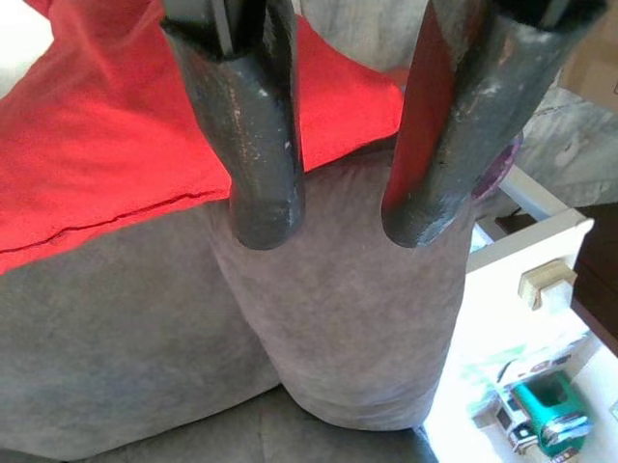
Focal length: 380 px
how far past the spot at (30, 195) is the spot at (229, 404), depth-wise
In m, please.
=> 0.461
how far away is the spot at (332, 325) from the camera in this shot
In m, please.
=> 0.407
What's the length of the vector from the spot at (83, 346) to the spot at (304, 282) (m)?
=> 0.328
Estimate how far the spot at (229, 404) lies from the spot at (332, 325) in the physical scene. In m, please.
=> 0.434
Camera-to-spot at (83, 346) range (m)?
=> 0.488
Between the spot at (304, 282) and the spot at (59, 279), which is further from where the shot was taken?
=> spot at (59, 279)
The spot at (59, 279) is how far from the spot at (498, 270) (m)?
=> 0.812
